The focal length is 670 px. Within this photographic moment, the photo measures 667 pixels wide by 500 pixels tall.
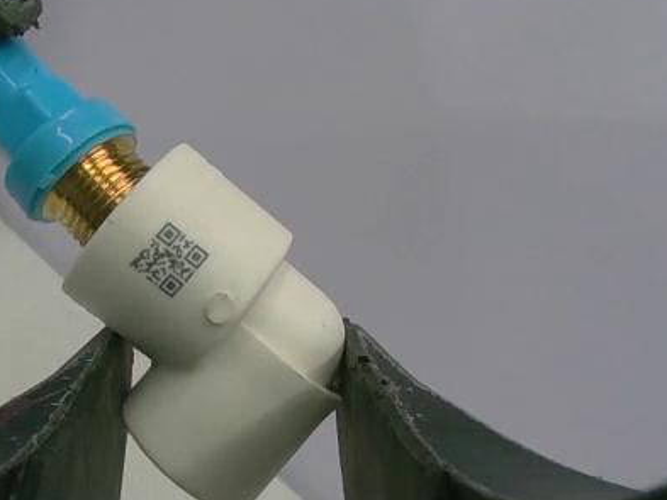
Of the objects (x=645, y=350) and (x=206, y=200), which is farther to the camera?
(x=645, y=350)

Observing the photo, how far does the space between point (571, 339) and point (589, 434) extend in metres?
0.096

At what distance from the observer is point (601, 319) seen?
0.656m

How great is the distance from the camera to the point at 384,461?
96 millimetres

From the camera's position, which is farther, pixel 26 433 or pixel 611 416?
pixel 611 416

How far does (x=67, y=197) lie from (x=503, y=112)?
57.5cm

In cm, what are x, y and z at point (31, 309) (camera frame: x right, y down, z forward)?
(-29.3, 5.8, 61.6)

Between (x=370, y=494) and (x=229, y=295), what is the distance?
0.130 ft

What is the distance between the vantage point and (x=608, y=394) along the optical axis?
2.182ft

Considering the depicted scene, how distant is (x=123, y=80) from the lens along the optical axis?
0.680 metres

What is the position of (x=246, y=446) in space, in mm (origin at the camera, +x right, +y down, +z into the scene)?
(-16, 36, 120)

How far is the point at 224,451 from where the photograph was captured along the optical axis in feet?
0.389

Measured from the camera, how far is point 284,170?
0.672 meters

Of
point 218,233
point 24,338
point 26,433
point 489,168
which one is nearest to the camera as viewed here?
point 26,433

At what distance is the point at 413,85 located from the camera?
647 mm

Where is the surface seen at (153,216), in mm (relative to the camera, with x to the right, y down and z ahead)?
(-31, -6, 113)

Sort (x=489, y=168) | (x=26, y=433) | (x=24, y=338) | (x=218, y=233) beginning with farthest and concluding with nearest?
(x=489, y=168) → (x=24, y=338) → (x=218, y=233) → (x=26, y=433)

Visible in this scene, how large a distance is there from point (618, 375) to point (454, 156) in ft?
0.850

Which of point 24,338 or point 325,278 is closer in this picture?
point 24,338

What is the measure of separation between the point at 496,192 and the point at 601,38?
0.162 meters

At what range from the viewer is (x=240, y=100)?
0.668 metres

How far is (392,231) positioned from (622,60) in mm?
253

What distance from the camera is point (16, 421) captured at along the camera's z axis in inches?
3.42
